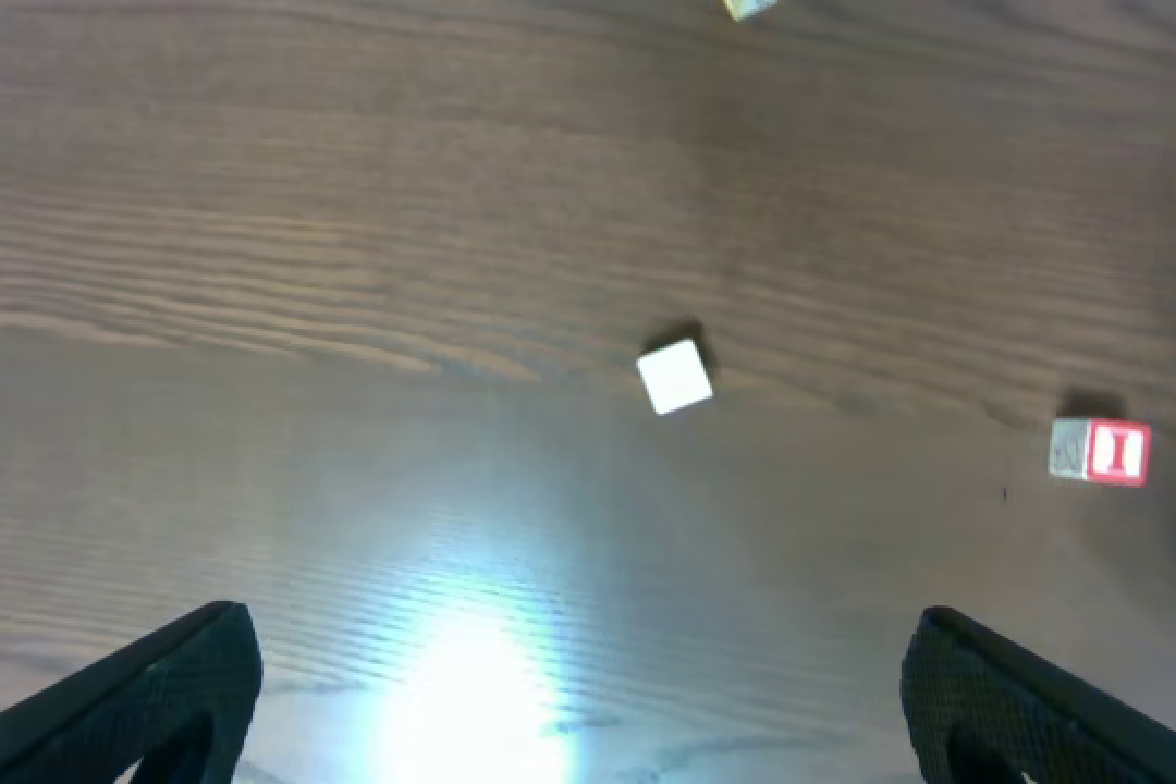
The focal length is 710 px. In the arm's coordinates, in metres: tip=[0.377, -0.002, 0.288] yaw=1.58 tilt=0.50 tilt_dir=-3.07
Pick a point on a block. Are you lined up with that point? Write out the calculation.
Block: at (1098, 454)
Where the gripper would land: (589, 477)
Offset right in the picture: about 0.255 m
Offset up in the picture: about 0.019 m
Picture right, in the arm's axes = (cos(yaw), sin(yaw)) = (cos(1.58), sin(1.58)) = (-0.009, 1.000)
Picture up, in the arm's axes = (-sin(yaw), cos(yaw)) = (-1.000, -0.009)
Move = offset right * picture right + offset up * picture up = 0.255 * (-0.009, 1.000) + 0.019 * (-1.000, -0.009) = (-0.021, 0.255) m
Target = tip + move = (0.377, -0.002) + (-0.021, 0.255) = (0.356, 0.253) m
Distance to move = sqrt((-0.021)^2 + 0.255^2) = 0.256 m
Lined up (within 0.02 m)? 0.256 >= 0.02, so no
